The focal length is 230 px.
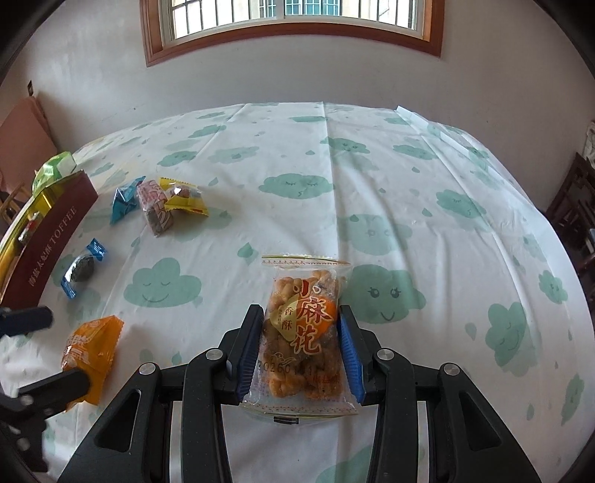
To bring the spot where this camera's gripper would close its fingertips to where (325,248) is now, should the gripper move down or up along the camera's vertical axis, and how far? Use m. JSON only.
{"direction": "up", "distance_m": 0.039}

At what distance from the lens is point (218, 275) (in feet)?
0.500

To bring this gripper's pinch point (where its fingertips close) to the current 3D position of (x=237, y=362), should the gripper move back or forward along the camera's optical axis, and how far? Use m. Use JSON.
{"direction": "back", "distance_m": 0.055}

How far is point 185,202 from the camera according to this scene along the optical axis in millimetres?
179

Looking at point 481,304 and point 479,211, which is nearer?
point 481,304

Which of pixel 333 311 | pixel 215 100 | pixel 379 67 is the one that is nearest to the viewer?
pixel 333 311

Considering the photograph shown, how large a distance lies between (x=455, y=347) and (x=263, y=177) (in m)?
0.228

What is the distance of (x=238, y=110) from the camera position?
0.411 m

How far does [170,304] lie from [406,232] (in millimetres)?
190

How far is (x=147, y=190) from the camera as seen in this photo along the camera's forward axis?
173mm

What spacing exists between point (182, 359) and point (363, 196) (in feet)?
0.650

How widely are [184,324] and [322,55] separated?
1.152 meters

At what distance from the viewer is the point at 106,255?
0.541ft

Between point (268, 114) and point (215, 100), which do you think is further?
point (215, 100)

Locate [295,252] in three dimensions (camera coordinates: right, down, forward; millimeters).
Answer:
(-2, 0, 164)

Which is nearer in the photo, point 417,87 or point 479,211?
point 479,211

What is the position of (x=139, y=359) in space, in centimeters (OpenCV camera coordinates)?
(-10.3, 6.9, 11.0)

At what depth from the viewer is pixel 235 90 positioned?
919 mm

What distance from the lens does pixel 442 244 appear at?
0.551ft

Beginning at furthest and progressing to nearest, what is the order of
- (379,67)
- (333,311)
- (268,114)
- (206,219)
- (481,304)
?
1. (379,67)
2. (268,114)
3. (206,219)
4. (481,304)
5. (333,311)

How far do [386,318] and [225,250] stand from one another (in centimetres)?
12.2

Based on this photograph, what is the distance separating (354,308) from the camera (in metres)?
0.136

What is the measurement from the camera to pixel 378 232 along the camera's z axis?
0.578 feet

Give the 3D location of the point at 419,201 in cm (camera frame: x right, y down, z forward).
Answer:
(12.1, -5.0, 20.3)

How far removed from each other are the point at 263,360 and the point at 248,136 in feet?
1.006

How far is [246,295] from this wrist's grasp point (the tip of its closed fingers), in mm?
38

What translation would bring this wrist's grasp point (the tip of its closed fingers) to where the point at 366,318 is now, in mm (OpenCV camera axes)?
(40, 4, 2)
